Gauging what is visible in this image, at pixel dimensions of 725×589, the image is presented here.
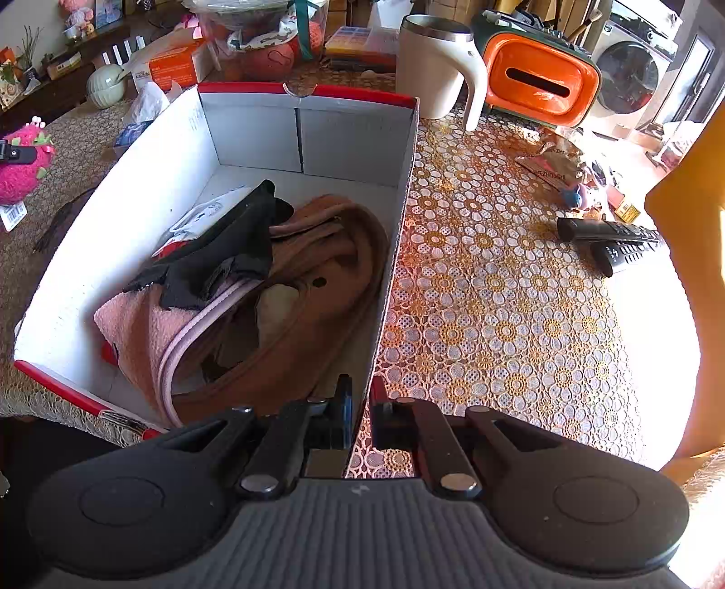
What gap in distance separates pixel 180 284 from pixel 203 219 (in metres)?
0.094

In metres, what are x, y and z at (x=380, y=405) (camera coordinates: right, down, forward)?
(0.007, 0.032, 0.101)

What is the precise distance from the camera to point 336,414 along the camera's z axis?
0.097 m

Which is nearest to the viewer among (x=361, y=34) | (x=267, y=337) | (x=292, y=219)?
(x=267, y=337)

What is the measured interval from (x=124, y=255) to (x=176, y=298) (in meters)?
0.103

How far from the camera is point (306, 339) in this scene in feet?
0.709

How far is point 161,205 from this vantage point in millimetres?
256

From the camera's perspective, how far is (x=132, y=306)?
0.579ft

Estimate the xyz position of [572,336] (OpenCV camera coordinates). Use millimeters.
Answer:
(194, 32, 263)

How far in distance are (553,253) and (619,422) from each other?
0.593 ft

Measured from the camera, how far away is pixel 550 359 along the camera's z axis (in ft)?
0.829

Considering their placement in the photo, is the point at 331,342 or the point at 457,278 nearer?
the point at 331,342

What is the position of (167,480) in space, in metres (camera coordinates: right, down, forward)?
(-0.036, 0.034, 0.050)

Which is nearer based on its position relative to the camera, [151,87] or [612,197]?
[612,197]

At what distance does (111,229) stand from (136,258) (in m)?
0.040

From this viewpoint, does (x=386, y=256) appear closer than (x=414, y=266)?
Yes

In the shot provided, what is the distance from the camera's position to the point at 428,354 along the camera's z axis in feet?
0.828

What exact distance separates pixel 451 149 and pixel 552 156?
0.132 m

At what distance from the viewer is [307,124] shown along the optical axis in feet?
0.879

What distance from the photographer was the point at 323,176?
32.6 cm

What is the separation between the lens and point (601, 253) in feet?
0.961

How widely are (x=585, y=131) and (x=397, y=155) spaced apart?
35.2 centimetres

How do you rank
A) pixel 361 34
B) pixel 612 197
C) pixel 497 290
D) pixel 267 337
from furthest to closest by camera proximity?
pixel 361 34
pixel 612 197
pixel 497 290
pixel 267 337
